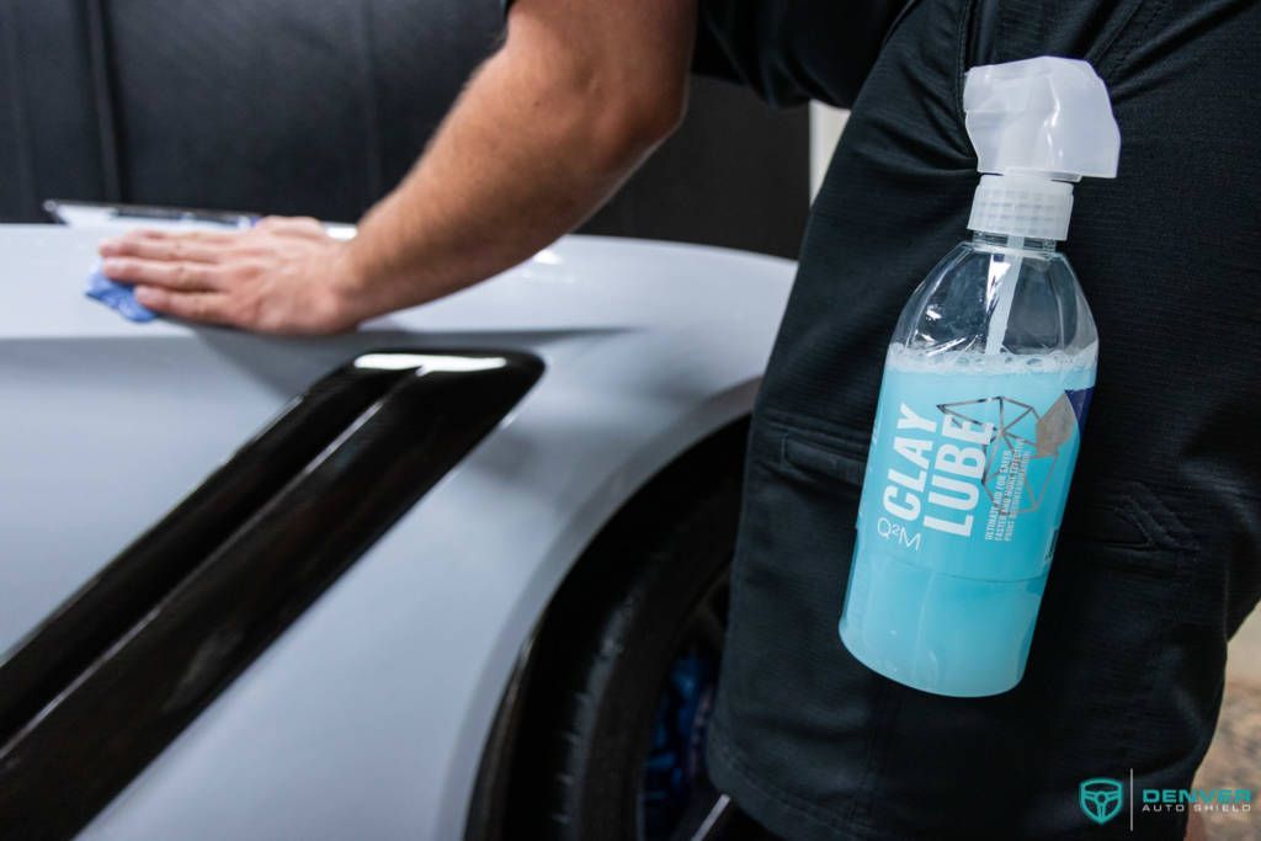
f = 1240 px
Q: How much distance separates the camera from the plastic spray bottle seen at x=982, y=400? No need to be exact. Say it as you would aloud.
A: thirty-nine centimetres
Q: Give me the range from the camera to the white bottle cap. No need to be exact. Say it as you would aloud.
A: thirty-nine centimetres
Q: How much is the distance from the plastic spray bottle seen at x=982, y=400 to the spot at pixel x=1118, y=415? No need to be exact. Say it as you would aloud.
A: six centimetres
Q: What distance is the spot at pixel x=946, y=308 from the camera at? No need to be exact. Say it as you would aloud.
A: forty-two centimetres
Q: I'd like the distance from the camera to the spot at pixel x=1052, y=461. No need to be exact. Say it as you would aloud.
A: forty centimetres
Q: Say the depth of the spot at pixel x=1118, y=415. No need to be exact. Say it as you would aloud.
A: forty-two centimetres
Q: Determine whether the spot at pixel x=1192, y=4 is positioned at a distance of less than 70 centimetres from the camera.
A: yep
